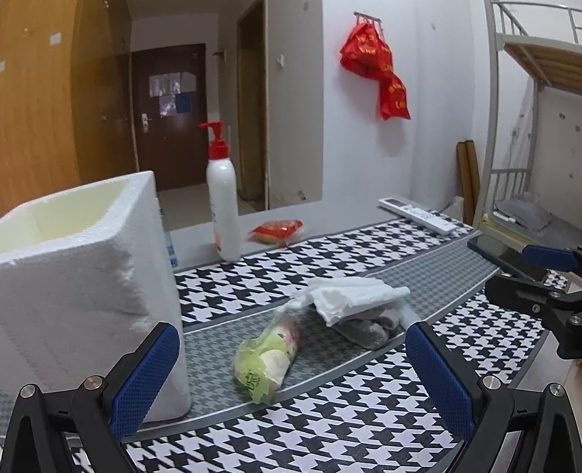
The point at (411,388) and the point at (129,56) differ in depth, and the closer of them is the point at (411,388).
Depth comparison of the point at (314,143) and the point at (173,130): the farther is the point at (173,130).
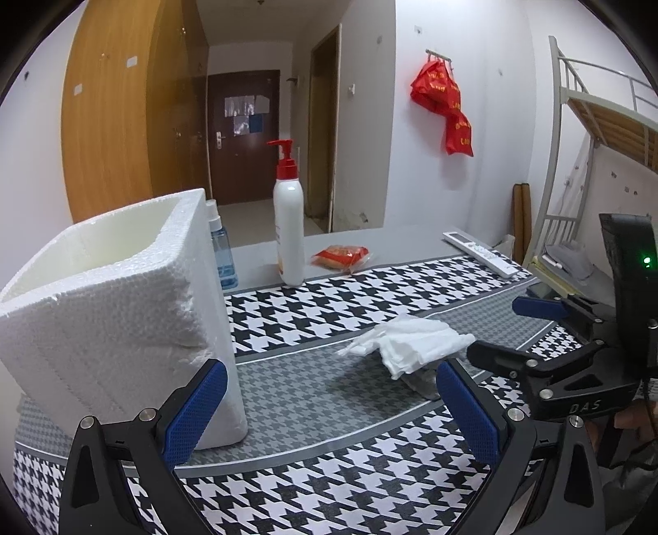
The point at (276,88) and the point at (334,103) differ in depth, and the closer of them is the point at (334,103).
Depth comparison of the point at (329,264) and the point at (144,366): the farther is the point at (329,264).
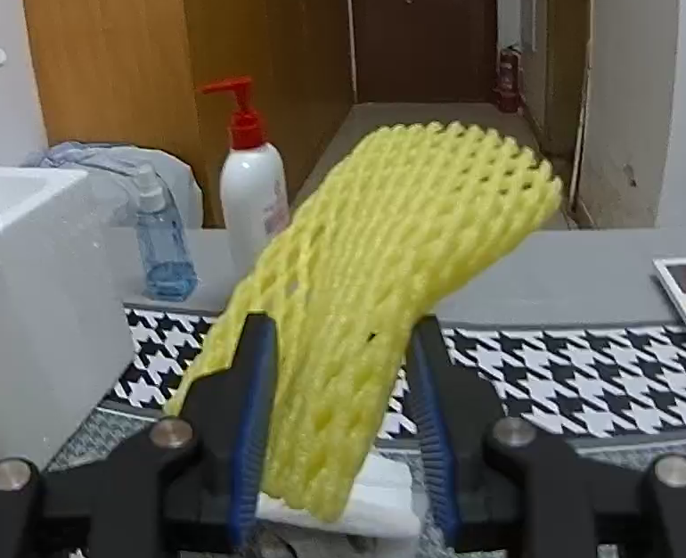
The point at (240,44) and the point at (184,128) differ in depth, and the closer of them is the point at (184,128).
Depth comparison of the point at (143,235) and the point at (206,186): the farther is the point at (206,186).
